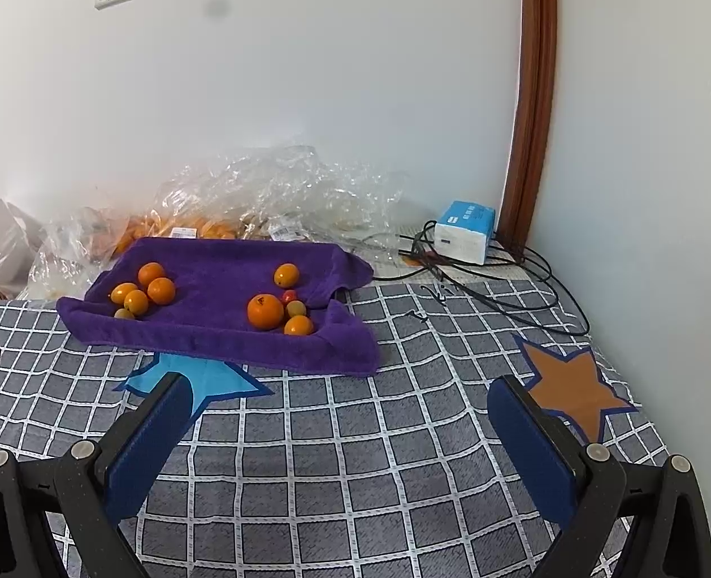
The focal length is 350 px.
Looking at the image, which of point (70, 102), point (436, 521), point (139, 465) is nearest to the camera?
point (139, 465)

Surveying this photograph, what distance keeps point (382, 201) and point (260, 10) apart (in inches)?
16.11

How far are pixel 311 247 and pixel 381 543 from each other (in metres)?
0.40

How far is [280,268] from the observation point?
45.8cm

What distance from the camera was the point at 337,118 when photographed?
568mm

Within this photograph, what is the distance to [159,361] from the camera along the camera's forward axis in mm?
341

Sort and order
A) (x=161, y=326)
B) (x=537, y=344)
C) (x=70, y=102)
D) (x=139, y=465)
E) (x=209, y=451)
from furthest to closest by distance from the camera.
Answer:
(x=70, y=102), (x=537, y=344), (x=161, y=326), (x=209, y=451), (x=139, y=465)

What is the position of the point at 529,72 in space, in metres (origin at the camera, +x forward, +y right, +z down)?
(0.508, 0.338, -0.405)

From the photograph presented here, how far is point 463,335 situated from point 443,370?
74 mm

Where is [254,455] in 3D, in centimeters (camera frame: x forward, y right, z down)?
(26.5, -8.5, 14.3)

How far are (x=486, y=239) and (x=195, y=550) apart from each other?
54.6 cm

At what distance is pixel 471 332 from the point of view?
1.350ft

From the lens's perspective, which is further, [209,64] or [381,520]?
[209,64]

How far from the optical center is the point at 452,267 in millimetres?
544

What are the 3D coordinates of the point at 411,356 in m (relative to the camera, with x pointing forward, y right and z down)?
(0.375, 0.061, 0.074)

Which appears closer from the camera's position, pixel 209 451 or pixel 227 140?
pixel 209 451

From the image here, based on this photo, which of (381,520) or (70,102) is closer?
(381,520)

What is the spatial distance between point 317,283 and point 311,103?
0.33 metres

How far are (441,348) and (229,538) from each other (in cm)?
28.0

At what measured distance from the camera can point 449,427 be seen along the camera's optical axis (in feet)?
0.97

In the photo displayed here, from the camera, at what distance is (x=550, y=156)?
22.07 inches

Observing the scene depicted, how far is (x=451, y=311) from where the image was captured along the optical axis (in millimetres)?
447

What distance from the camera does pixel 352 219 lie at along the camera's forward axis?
0.59 m
